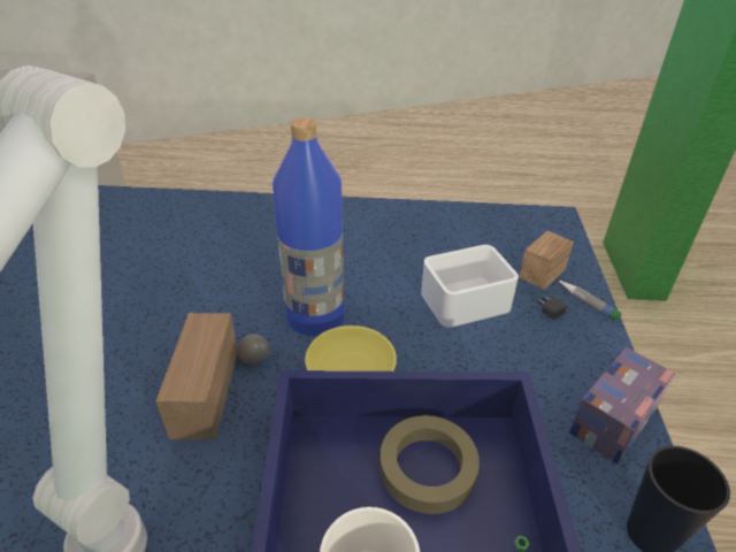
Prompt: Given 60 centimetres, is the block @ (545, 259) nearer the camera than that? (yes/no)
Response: No

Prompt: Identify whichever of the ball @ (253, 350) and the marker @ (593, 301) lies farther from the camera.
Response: The marker

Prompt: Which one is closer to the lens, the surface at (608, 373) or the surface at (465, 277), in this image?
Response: The surface at (608, 373)

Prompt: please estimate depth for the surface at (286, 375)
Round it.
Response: About 68 centimetres

